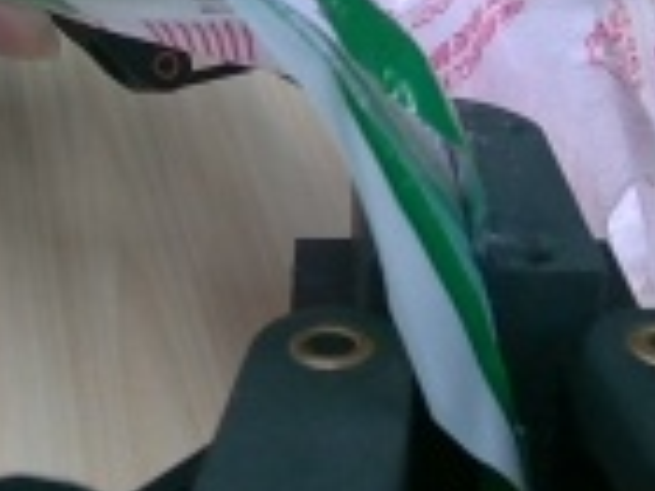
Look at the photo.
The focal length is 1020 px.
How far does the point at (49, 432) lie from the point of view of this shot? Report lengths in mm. 239 mm
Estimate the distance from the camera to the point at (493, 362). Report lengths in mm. 81 mm
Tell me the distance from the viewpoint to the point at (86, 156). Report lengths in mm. 284 mm
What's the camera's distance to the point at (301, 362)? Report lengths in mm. 75 mm
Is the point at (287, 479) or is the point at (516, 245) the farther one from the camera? the point at (516, 245)
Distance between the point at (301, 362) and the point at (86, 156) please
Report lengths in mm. 221 mm
